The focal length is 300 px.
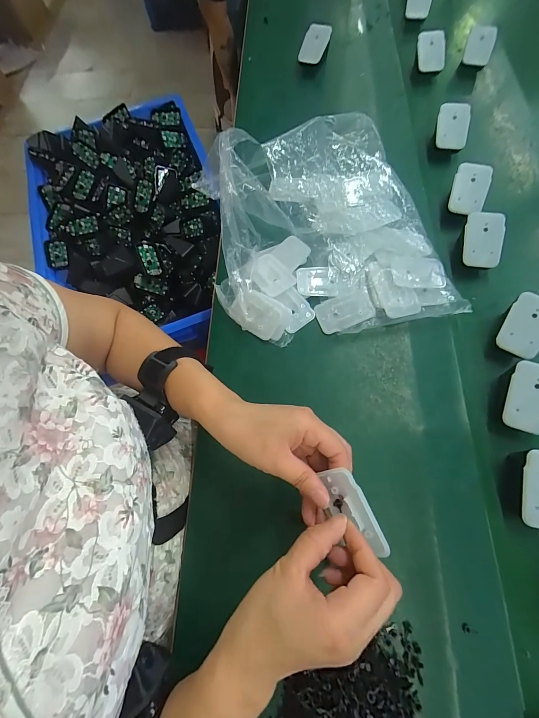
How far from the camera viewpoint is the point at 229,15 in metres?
0.80

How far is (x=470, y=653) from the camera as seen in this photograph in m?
0.26

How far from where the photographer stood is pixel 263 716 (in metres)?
0.26

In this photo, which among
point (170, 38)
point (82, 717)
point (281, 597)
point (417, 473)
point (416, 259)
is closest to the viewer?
point (82, 717)

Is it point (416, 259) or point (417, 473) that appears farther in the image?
point (416, 259)

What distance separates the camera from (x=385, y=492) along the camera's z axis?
30.3cm

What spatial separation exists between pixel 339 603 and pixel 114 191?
748 millimetres

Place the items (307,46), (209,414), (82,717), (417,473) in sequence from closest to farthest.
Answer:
(82,717)
(209,414)
(417,473)
(307,46)

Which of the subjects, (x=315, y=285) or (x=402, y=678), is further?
(x=315, y=285)

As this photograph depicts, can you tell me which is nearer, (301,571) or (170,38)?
(301,571)

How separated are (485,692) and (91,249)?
0.82m

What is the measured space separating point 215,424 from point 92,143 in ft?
2.43

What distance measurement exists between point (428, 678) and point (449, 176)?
1.853ft

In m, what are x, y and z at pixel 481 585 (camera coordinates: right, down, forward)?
(0.193, 0.206, 0.273)

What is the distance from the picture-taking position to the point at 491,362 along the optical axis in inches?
13.70

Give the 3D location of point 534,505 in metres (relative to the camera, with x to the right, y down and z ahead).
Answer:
(0.238, 0.132, 0.269)

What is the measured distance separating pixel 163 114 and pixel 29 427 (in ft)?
2.52

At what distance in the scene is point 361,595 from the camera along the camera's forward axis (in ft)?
0.61

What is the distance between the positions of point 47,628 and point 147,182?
694 mm

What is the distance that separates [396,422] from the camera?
0.33 m

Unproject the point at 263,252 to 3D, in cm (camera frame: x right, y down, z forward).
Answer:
(-0.8, -14.7, 41.4)

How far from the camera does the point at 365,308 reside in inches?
14.39

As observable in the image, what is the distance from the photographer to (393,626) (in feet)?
0.88
